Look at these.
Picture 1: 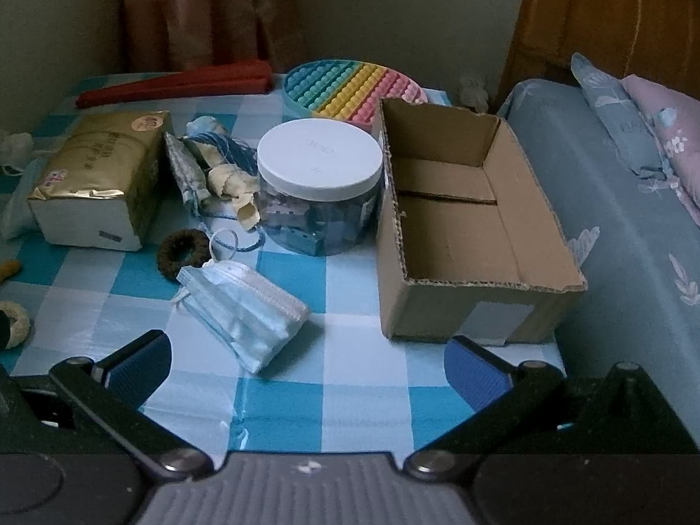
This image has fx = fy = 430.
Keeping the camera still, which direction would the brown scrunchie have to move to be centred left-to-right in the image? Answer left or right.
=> right
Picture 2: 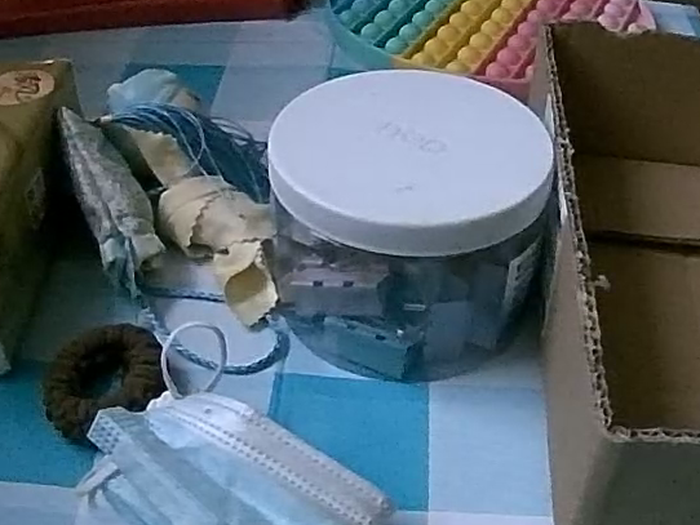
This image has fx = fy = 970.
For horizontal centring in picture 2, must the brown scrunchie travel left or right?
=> right
